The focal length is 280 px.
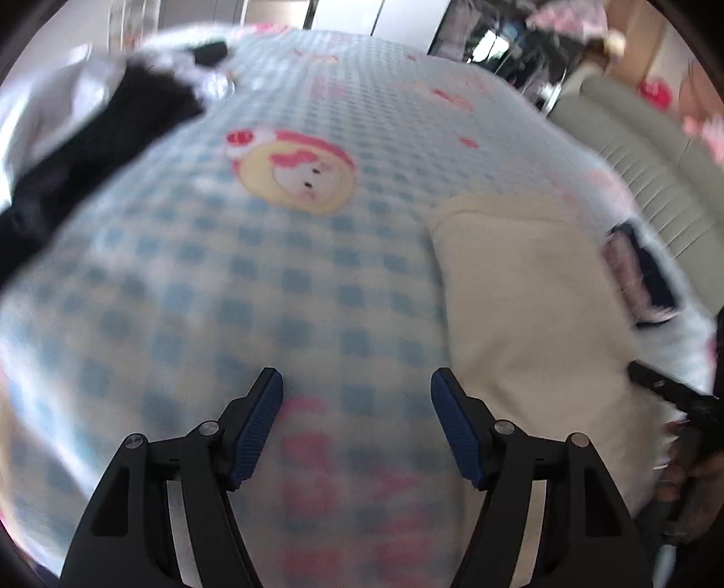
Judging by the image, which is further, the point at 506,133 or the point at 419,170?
the point at 506,133

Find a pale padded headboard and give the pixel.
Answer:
(656, 180)

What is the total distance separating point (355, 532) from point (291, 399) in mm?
69

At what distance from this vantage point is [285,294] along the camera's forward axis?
14.5cm

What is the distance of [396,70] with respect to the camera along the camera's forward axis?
0.585m

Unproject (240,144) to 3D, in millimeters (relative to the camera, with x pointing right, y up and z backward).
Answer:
(-109, 146, -218)

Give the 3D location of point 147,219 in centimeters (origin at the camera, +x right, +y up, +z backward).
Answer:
(-14.1, 5.4, -14.4)

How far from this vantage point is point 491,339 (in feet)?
0.447

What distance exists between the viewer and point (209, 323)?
0.122m

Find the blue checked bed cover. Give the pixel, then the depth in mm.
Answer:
[253, 272], 146 mm

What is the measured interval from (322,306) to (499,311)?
0.098 metres

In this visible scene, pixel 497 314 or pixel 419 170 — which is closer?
pixel 497 314

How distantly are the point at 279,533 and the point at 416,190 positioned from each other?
0.271 meters

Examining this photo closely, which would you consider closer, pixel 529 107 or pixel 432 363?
pixel 432 363

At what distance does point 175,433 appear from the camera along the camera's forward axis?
0.089 meters

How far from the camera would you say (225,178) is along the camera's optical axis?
0.185 meters

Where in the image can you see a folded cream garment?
[535,289]

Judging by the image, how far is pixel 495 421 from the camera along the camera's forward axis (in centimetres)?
7.7

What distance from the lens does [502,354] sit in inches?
5.17

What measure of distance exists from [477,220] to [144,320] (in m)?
0.205
